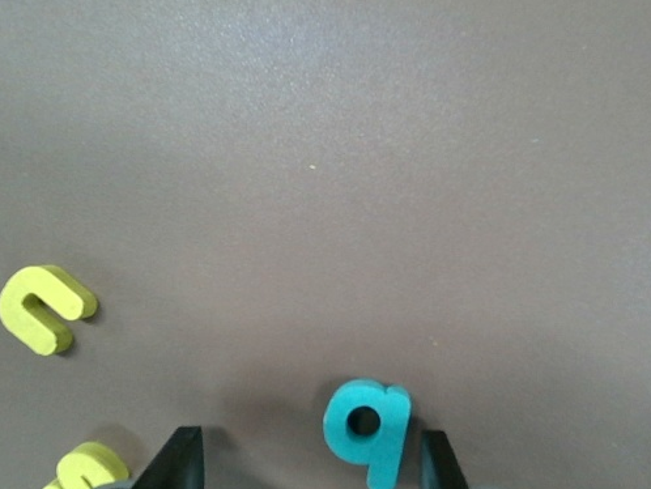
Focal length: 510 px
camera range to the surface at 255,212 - 16 cm
